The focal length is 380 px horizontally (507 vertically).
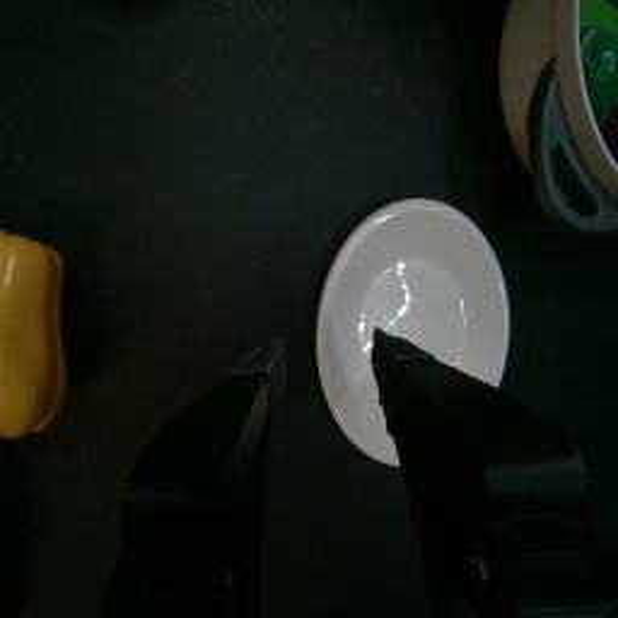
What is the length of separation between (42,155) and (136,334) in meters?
0.07

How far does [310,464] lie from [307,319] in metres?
0.05

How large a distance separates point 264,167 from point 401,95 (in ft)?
0.23

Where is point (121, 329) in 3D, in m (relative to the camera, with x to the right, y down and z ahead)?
(-0.082, 0.007, 0.164)

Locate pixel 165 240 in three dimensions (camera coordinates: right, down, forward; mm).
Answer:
(-64, -22, 165)

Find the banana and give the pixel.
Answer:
(27, 341)

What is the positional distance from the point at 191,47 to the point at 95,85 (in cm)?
4.2

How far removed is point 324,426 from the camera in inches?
7.16

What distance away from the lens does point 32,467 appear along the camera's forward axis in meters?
0.16

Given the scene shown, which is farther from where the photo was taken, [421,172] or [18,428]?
[421,172]

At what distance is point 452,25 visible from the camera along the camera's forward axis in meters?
0.18

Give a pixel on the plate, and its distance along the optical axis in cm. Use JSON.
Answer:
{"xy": [416, 298], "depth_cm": 18.4}

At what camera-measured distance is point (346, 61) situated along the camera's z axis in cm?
17.5

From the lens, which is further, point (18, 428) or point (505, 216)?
point (505, 216)

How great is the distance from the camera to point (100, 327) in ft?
0.53

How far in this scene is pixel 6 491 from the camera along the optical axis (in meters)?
0.16

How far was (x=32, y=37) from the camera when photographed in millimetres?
153

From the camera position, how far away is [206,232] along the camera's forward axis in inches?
6.62
